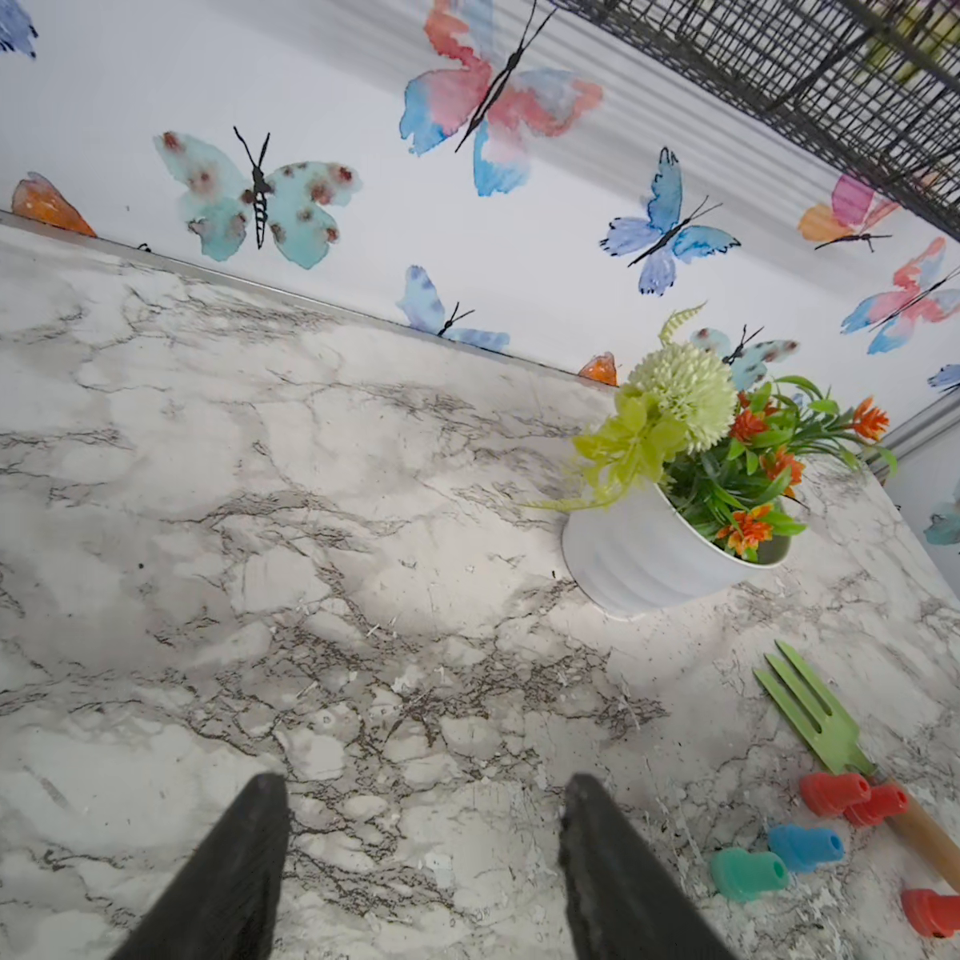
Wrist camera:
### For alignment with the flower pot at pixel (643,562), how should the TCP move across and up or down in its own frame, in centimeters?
right 14.9 cm, down 11.4 cm

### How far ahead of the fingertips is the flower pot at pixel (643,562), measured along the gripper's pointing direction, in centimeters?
23.6 cm

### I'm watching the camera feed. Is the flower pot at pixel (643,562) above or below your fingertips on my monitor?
above

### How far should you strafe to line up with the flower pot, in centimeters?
right 14.9 cm

